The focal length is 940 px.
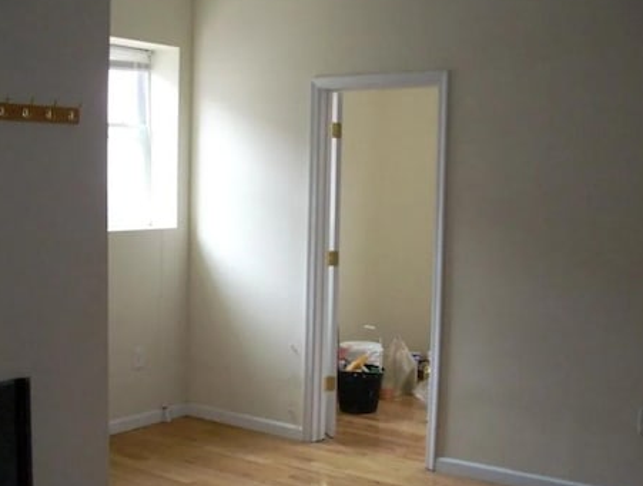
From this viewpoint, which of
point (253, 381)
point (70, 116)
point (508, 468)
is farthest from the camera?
point (253, 381)

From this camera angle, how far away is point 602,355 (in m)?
4.19

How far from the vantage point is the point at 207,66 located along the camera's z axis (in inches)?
216

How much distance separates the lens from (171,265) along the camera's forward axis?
5532 millimetres

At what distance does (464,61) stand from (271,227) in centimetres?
145

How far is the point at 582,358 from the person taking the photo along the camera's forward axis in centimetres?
424

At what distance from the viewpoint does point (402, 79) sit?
4688 mm

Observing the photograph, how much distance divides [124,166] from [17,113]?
1794 mm

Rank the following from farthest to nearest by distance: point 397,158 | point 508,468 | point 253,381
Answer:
point 397,158 > point 253,381 > point 508,468

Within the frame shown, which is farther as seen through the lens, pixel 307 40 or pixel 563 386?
pixel 307 40

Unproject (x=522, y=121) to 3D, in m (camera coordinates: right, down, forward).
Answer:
(0.93, -0.56, 4.35)

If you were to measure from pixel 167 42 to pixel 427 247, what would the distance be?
8.09ft

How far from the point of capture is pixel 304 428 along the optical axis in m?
5.18

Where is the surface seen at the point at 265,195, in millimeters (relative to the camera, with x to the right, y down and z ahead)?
(-313, -265, 5274)

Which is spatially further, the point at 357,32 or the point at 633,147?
the point at 357,32

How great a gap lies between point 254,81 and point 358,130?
5.11 feet

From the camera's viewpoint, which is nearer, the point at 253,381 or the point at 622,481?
the point at 622,481

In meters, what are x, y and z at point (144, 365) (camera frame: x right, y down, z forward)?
(-1.02, 0.71, 5.41)

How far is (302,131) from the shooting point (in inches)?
201

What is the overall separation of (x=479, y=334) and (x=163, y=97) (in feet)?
7.69

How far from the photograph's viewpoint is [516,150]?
172 inches

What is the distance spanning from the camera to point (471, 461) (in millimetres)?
4569

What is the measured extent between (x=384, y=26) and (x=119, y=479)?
8.51ft
